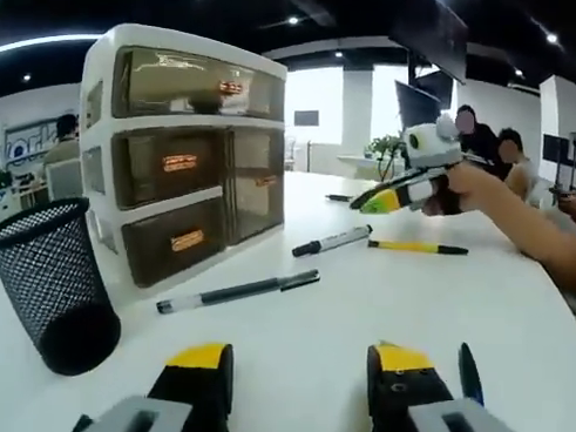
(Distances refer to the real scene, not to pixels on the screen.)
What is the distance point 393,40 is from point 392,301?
80.9 cm

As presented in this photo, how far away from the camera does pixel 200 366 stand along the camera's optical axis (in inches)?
3.09

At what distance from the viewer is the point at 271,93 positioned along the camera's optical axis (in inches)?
11.00

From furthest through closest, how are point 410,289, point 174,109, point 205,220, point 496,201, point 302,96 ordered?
point 302,96 > point 496,201 > point 205,220 > point 410,289 > point 174,109

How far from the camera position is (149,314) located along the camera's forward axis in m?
0.17

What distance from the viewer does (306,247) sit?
27.2 centimetres

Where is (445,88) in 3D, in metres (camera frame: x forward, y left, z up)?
(1.313, -1.080, 0.914)

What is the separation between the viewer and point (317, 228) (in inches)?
14.20

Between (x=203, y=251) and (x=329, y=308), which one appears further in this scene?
(x=203, y=251)

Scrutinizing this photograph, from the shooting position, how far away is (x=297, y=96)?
15.173 ft

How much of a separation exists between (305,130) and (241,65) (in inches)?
187.89

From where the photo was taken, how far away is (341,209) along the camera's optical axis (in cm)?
46.3

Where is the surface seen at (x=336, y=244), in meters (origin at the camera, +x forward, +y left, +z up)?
(0.296, -0.058, -0.035)

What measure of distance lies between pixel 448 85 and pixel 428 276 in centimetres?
171.5

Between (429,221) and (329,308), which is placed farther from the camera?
(429,221)

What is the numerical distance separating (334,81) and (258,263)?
185.40 inches

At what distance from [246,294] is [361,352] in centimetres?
10.4

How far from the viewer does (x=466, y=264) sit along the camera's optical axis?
0.24 metres

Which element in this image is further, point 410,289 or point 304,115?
point 304,115

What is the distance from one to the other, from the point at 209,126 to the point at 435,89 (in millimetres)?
1876

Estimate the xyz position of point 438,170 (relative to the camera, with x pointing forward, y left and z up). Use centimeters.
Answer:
(28.9, -20.2, 6.4)

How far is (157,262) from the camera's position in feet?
0.62

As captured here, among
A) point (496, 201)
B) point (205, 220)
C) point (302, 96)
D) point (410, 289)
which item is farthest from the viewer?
point (302, 96)
